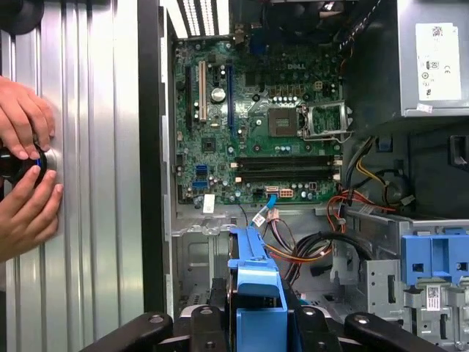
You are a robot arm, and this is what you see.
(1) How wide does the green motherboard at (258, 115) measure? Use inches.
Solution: Approximately 9.5 in.
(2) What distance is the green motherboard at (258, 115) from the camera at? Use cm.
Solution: Approximately 42.9 cm.
